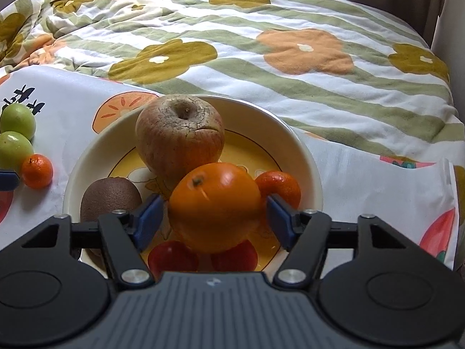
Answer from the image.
- Should I tell a person facing the camera to turn to their left from the large orange at x=213, y=209 to find the kiwi?
= no
- Drawing a vertical line through the large orange at x=213, y=209, how many of the kiwi and the large orange at x=213, y=209 lie strictly to its left in the picture: none or one?
= one
